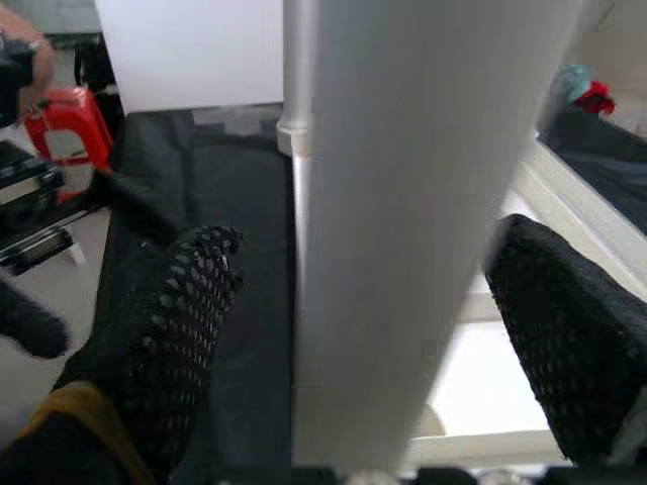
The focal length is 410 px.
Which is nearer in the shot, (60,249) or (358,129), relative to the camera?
(358,129)

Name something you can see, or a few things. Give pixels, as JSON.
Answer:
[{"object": "red stool", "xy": [66, 121]}]

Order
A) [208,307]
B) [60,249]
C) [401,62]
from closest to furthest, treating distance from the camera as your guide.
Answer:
[401,62] → [208,307] → [60,249]

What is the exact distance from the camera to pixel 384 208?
2.61 inches

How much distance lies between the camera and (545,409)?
0.240ft

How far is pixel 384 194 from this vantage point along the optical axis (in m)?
0.066

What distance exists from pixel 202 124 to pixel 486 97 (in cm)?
74.3

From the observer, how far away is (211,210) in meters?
0.539

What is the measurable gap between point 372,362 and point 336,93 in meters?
0.048

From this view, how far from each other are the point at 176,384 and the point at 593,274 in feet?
0.243

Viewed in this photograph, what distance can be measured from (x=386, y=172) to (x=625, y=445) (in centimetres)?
5.3

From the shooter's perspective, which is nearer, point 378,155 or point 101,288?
point 378,155

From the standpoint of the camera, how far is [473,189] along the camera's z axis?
2.54 inches

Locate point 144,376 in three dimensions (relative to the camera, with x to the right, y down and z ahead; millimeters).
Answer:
(-26, 20, 60)

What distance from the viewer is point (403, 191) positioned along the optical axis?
0.065 metres

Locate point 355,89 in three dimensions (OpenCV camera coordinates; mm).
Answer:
(5, -22, 61)

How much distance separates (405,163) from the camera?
2.46 inches

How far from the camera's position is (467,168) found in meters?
0.063
